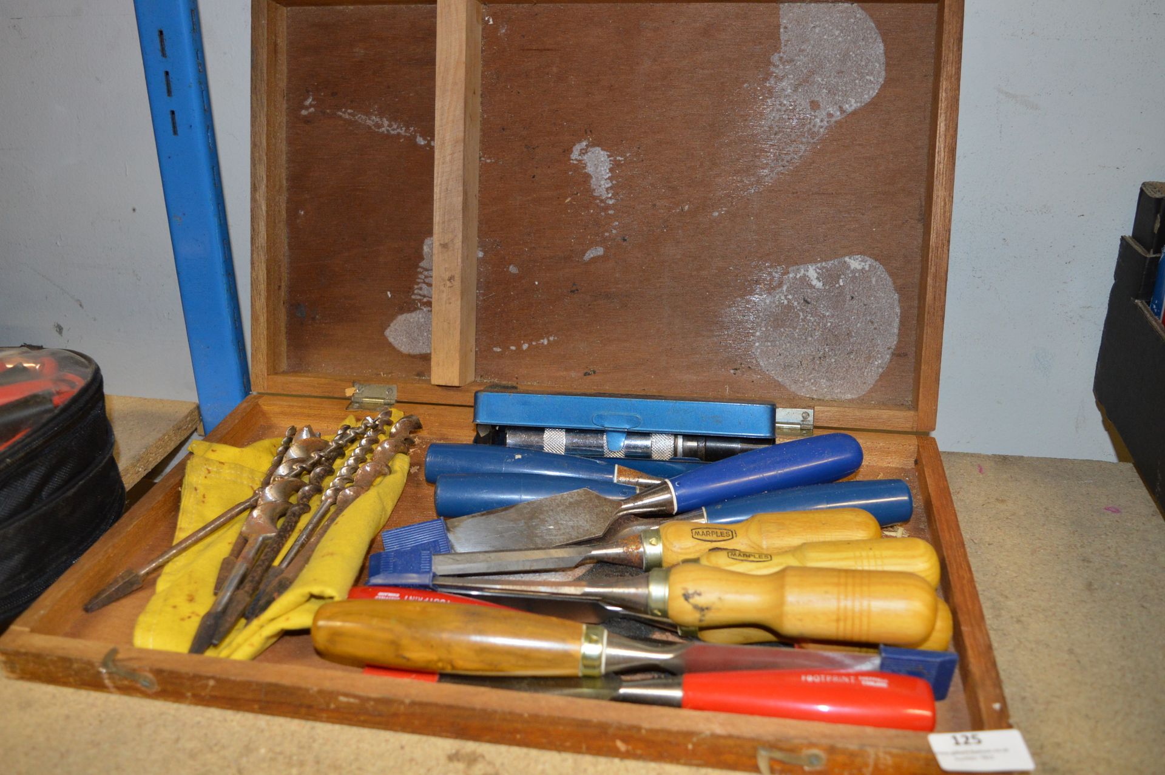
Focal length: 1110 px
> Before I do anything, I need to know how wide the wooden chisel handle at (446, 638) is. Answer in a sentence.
I'd put it at 2.9 cm.
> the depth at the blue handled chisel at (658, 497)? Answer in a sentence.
It's 61.0 cm away.
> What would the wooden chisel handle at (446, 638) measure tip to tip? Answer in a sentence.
I'd put the wooden chisel handle at (446, 638) at 12.2 cm.
